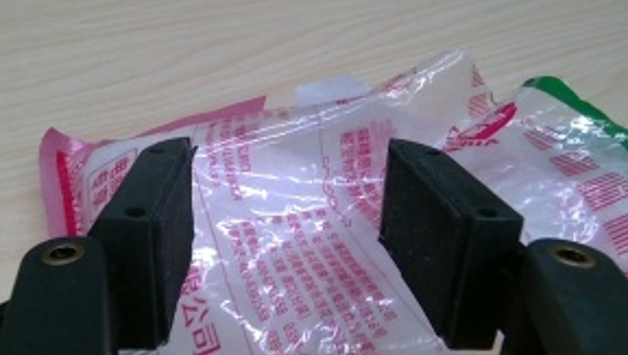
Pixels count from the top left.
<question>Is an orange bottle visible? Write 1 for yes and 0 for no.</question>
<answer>0</answer>
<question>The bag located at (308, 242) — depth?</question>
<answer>15.0 centimeters.</answer>
